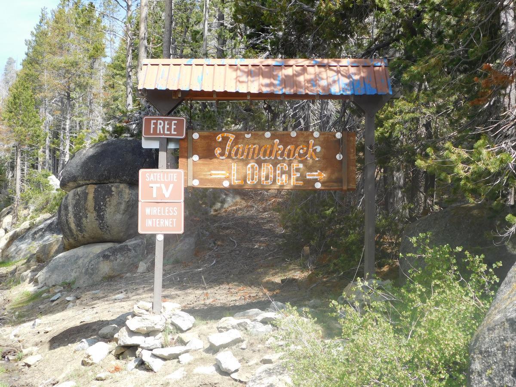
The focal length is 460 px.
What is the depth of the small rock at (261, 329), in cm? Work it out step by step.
Edge pixels: (247, 326), (271, 332)
True span ≈ 35.4 cm
Span in the image = sqrt((271 - 247)^2 + (332 - 326)^2) = 25 px
Distance = focal length * true span / span in the image = 460 * 35.4 / 25 = 651.4 cm
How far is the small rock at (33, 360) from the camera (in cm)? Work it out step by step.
Edge pixels: (24, 364), (41, 355)
True span ≈ 31.0 cm
Span in the image = sqrt((41 - 24)^2 + (364 - 355)^2) = 19 px
Distance = focal length * true span / span in the image = 460 * 31.0 / 19 = 750.5 cm
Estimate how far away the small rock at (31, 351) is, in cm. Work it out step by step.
Edge pixels: (22, 353), (38, 348)
True span ≈ 29.3 cm
Span in the image = sqrt((38 - 22)^2 + (353 - 348)^2) = 17 px
Distance = focal length * true span / span in the image = 460 * 29.3 / 17 = 792.8 cm
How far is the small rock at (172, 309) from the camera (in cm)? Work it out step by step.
Edge pixels: (161, 308), (181, 308)
True span ≈ 30.6 cm
Span in the image = 181 - 161 = 20 px
Distance = focal length * true span / span in the image = 460 * 30.6 / 20 = 703.8 cm
